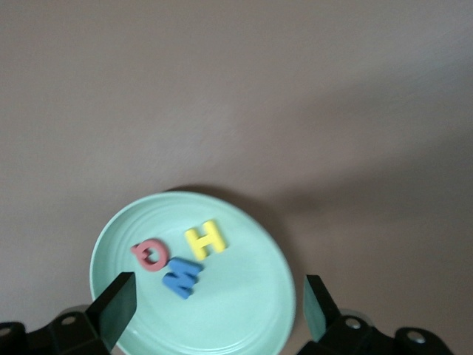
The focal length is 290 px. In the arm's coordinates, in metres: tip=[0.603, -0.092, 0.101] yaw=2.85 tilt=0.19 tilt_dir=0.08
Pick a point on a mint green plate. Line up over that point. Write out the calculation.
Mint green plate: pixel (214, 296)
Where the gripper would land: (246, 232)
Offset right in the image ~ -0.034 m
Offset up in the image ~ -0.071 m
Image right, in the arm's axes = (cos(yaw), sin(yaw)) = (cos(2.85), sin(2.85)) = (-0.958, 0.287)
Image up, in the arm's axes = (-sin(yaw), cos(yaw)) = (-0.287, -0.958)
Move = offset right * image right + offset up * image up = -0.034 * (-0.958, 0.287) + (-0.071) * (-0.287, -0.958) = (0.053, 0.058) m
Target = tip + move = (0.603, -0.092) + (0.053, 0.058) = (0.656, -0.034) m
Length of the move = sqrt(0.053**2 + 0.058**2) = 0.079 m
Already lined up (within 0.02 m)? 0.079 >= 0.02, so no
